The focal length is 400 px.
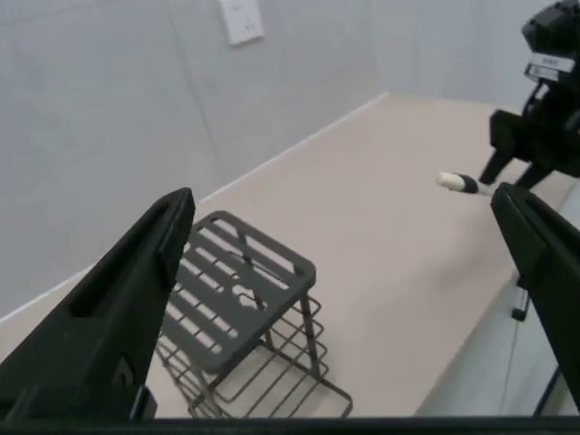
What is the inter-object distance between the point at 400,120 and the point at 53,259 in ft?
2.531

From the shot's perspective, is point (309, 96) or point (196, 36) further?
point (309, 96)

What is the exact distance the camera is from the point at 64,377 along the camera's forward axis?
6.8 centimetres

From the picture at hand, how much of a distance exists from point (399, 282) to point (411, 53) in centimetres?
89.4

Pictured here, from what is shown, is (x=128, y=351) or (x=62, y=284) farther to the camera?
(x=62, y=284)

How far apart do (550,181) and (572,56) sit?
0.327 metres

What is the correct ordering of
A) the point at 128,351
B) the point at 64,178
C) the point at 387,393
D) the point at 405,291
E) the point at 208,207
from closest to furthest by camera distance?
the point at 128,351
the point at 387,393
the point at 405,291
the point at 64,178
the point at 208,207

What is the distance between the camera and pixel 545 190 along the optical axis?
0.606 metres

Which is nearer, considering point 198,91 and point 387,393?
point 387,393

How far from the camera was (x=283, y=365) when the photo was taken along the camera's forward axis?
17.61 inches

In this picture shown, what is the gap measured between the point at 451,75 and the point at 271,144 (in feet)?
2.799

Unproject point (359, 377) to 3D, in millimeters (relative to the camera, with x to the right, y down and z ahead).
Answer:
(71, 166, 397)

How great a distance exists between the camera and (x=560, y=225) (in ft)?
0.321

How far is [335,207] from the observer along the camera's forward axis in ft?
2.205

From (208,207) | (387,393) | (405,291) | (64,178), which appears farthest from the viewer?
(208,207)

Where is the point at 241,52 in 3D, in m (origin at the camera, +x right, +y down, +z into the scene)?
(-0.094, -0.312, 0.755)

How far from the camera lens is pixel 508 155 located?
42.9 centimetres

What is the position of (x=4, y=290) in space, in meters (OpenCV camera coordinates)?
(-0.419, 0.108, 0.595)

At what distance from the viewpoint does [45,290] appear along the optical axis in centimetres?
63.0

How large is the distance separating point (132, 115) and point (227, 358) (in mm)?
522

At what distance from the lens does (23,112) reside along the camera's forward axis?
0.557 meters

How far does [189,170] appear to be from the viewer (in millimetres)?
749

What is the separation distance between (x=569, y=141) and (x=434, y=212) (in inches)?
9.37
